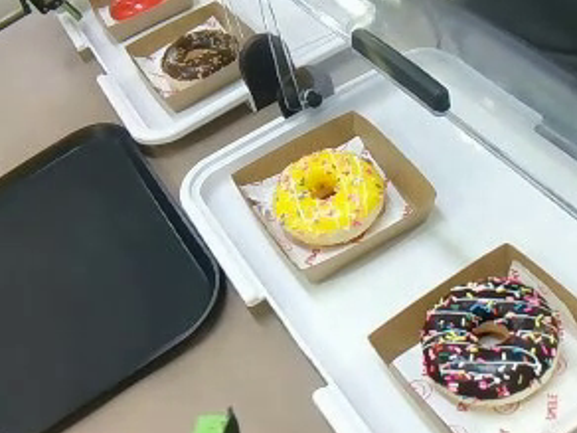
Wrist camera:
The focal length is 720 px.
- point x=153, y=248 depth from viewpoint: 65 cm
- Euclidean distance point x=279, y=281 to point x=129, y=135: 29 cm
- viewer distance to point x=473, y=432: 44 cm
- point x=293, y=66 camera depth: 67 cm
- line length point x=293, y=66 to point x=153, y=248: 22 cm
